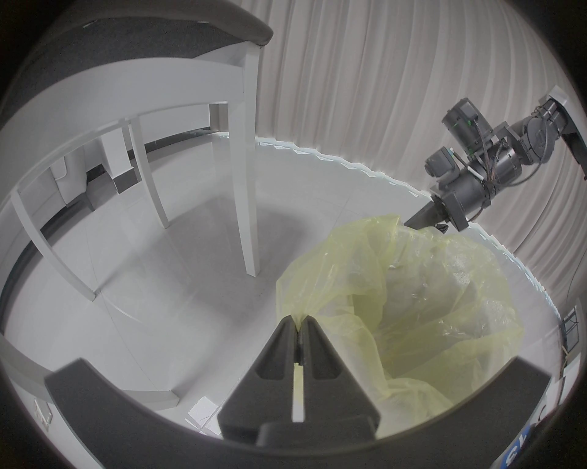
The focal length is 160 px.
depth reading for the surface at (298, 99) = 105 cm
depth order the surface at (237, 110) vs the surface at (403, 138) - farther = the surface at (403, 138)
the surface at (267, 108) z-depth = 118 cm
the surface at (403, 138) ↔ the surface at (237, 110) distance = 124 cm
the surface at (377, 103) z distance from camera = 84 cm
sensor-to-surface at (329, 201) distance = 69 cm
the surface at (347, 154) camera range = 115 cm
